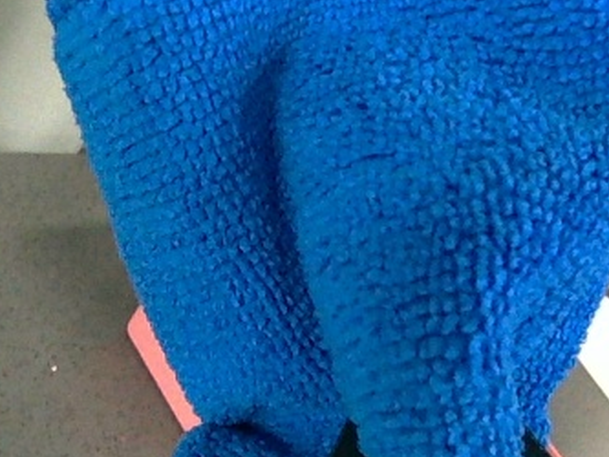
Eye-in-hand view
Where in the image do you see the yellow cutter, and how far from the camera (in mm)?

yellow cutter not visible

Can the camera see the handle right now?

nope

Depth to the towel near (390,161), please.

80 mm

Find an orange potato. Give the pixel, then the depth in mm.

can't see any orange potato

